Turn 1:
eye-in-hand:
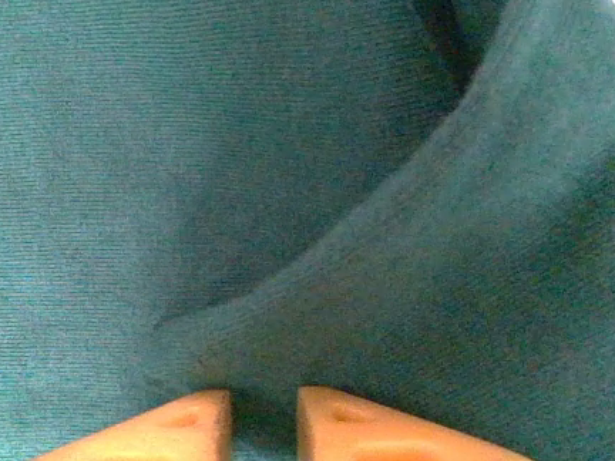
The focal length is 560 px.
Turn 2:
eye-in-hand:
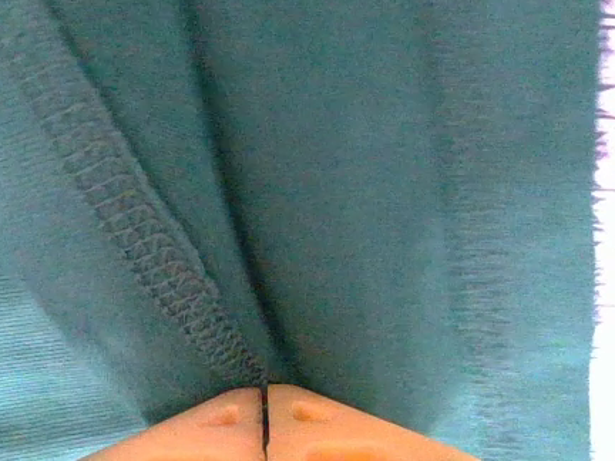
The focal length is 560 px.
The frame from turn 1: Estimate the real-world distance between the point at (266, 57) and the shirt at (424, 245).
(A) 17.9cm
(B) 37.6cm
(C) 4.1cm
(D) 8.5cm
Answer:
(C) 4.1cm
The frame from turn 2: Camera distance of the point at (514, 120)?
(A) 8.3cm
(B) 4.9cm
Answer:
(A) 8.3cm
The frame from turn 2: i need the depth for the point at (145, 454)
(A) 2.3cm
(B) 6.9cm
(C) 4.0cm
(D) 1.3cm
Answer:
(B) 6.9cm
